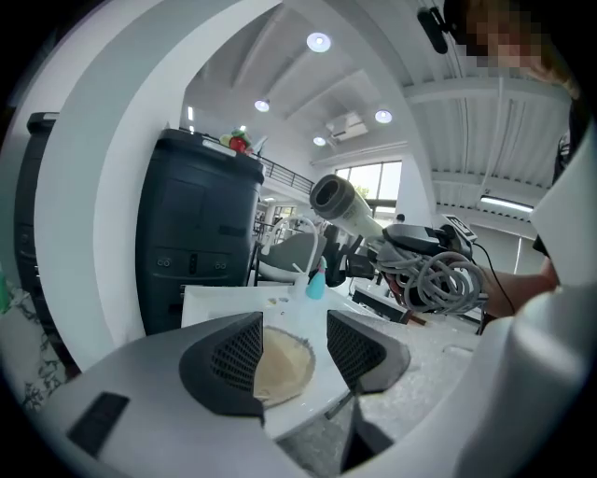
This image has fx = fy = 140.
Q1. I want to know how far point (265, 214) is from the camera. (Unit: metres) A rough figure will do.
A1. Looks like 6.8 m.

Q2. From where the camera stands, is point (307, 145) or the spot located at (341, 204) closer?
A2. Looks like the spot located at (341, 204).

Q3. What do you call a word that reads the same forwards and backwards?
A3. A word that reads the same in both directions is called a palindrome.

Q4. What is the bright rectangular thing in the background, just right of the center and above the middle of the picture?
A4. It is a window with daylight coming through it.

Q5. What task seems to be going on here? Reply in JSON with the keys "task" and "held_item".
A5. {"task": "a person seems to be holding or handling a device with a bundled cord near the gripper", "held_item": "a device with a light-colored tube and a coiled gray cord"}

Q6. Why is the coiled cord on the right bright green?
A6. The coiled cord isn't bright green; it is gray.

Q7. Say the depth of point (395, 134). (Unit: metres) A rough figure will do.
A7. Close to 3.6 m.

